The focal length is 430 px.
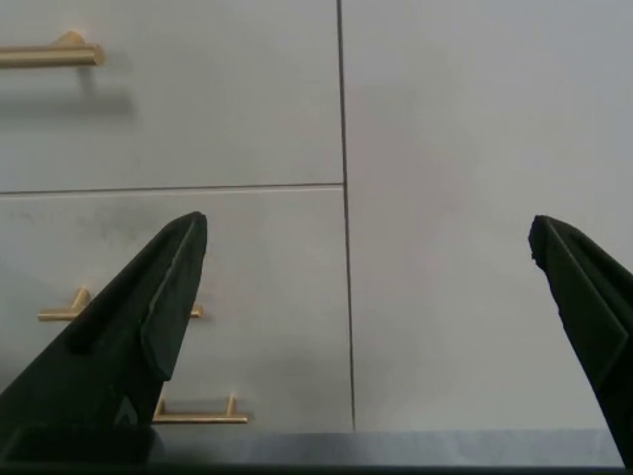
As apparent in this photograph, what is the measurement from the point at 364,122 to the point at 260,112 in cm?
6.7

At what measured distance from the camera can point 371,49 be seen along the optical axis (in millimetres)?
244

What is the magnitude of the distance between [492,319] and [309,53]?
1.060ft

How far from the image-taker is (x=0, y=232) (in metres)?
0.353

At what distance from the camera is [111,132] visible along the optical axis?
287mm

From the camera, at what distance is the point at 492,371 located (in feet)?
1.679

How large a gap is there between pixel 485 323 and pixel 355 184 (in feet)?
0.754

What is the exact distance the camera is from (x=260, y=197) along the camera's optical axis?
1.055 ft

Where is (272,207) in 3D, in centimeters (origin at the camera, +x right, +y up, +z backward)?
(-3.3, 2.3, -32.9)

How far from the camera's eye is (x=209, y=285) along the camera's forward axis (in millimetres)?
398

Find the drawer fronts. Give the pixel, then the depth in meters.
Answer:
[183, 132], 0.286 meters

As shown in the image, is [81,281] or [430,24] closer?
[430,24]

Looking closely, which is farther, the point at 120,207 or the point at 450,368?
the point at 450,368

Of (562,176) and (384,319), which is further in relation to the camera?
(384,319)

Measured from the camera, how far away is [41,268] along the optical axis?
1.259ft

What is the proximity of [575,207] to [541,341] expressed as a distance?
0.650 feet

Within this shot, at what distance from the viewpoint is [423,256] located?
0.368 metres

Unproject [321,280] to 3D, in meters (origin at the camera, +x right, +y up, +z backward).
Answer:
(0.005, -0.038, -0.388)
